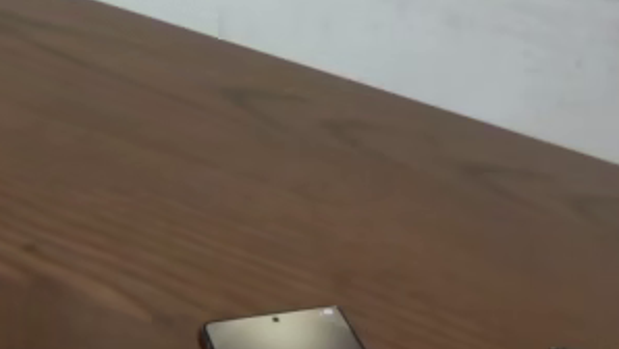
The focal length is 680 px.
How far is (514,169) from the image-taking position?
1.921ft

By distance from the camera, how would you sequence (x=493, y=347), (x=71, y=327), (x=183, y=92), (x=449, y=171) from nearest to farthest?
1. (x=71, y=327)
2. (x=493, y=347)
3. (x=183, y=92)
4. (x=449, y=171)

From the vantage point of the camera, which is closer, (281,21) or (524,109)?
(281,21)

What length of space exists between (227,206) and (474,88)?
12.46 inches

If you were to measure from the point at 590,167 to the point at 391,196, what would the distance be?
0.256 metres

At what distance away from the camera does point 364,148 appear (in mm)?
525

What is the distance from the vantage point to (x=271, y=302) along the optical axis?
352 millimetres

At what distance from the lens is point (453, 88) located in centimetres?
63.2

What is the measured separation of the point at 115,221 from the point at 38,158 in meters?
0.066

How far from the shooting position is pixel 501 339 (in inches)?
15.52

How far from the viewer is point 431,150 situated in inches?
22.16

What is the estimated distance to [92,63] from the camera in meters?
0.494

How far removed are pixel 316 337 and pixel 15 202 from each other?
6.74 inches

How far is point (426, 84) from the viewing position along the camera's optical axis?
2.067ft

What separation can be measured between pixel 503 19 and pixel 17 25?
404 mm

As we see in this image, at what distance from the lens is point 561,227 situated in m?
0.529

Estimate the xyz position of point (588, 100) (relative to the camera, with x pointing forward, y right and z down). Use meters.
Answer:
(0.639, 0.247, -0.067)

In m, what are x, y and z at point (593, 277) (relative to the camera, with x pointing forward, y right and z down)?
(0.485, 0.189, 0.069)

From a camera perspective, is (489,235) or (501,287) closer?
(501,287)

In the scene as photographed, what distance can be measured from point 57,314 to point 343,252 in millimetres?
175

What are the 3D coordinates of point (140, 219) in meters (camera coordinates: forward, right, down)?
(0.368, -0.095, 0.025)

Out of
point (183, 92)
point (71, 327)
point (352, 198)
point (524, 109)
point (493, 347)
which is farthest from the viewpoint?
point (524, 109)

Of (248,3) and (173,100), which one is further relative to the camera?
(248,3)
